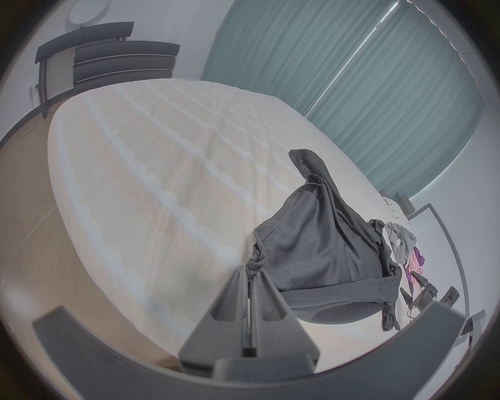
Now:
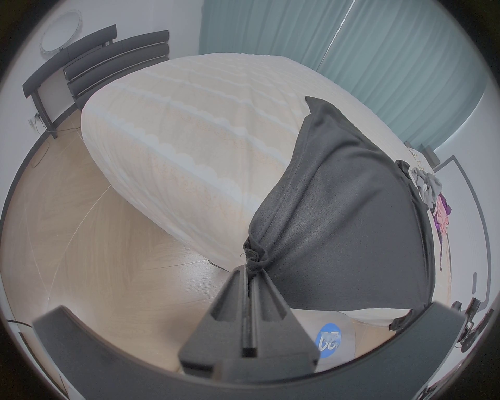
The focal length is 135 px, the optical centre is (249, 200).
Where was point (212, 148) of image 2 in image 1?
[124, 221]
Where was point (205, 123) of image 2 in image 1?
[131, 180]
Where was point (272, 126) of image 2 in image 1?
[217, 192]
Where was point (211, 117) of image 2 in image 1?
[143, 171]
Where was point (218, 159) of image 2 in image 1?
[127, 240]
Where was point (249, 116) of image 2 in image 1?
[191, 174]
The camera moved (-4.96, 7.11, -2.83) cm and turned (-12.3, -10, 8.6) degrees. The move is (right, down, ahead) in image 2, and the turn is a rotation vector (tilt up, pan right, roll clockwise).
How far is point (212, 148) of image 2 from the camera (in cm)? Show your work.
Match in image 1: (124, 221)
Lens distortion: too large to triangulate
Depth by eye ≈ 14.4 cm
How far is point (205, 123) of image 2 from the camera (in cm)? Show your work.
Match in image 1: (131, 180)
Lens distortion: too large to triangulate
Depth by eye ≈ 15.8 cm
